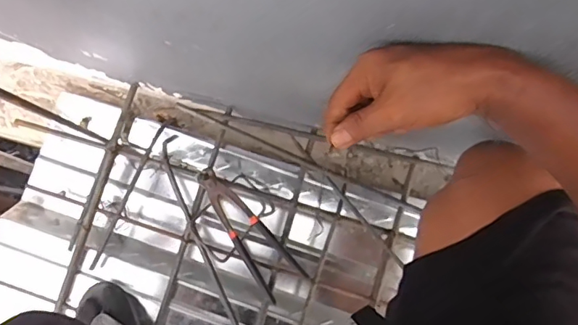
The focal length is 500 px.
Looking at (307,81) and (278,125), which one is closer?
(307,81)

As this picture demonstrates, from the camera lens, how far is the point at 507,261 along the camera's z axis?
50.9 centimetres

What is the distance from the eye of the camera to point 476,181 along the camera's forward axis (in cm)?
53.1

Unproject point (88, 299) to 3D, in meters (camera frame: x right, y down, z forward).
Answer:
(-0.299, 0.204, 0.732)

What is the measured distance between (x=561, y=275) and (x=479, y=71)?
0.250m

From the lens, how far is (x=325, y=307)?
85.2 cm

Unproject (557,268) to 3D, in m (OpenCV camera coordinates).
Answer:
(0.243, 0.094, 0.496)

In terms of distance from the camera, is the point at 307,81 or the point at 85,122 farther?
the point at 85,122

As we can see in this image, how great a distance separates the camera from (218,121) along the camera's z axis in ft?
2.510

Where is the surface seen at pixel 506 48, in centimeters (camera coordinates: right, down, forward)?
(14.9, -8.0, 35.8)

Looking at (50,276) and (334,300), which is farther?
(334,300)

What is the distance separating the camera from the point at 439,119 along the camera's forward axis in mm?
369

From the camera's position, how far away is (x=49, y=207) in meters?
0.840

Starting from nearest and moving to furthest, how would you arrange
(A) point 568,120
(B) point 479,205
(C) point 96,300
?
(A) point 568,120, (B) point 479,205, (C) point 96,300

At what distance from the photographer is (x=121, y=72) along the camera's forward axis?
2.520 feet

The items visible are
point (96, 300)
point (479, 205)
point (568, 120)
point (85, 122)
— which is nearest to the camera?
point (568, 120)

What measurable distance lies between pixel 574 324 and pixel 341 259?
42.5 centimetres

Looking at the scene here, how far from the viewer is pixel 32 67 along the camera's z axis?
0.878 meters

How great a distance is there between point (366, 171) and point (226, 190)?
0.863 feet

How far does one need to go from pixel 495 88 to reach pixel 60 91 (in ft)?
2.511

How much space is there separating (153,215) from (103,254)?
0.150 m

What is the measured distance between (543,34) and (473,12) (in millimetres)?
48

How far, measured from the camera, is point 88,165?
2.844ft
